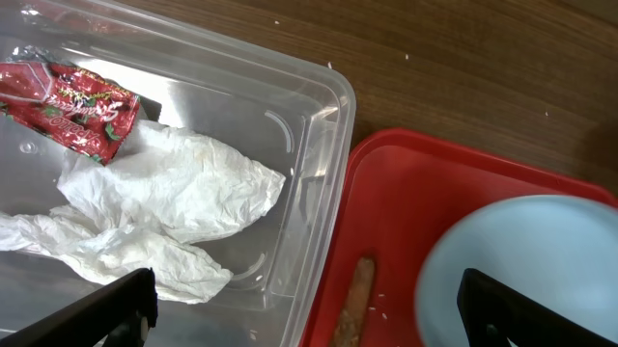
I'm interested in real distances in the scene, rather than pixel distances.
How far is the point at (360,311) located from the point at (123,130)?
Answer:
~0.241 m.
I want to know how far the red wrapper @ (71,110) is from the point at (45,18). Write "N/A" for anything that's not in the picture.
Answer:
~0.076 m.
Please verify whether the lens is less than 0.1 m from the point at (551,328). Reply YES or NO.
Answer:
YES.
